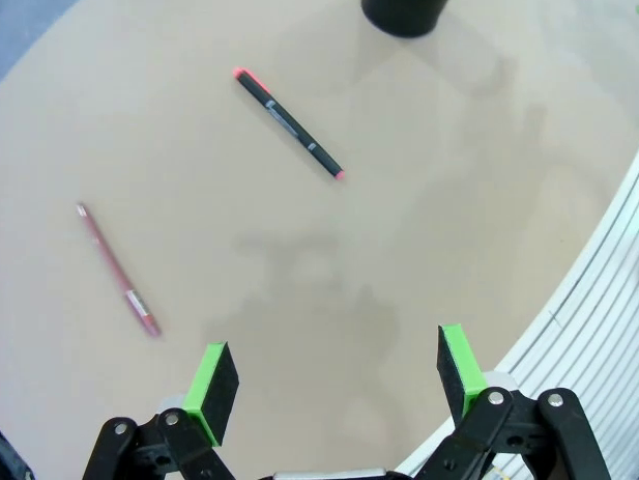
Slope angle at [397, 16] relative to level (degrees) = 89
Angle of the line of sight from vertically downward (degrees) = 5
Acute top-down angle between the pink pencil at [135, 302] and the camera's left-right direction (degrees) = 53
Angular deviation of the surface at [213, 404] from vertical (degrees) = 5
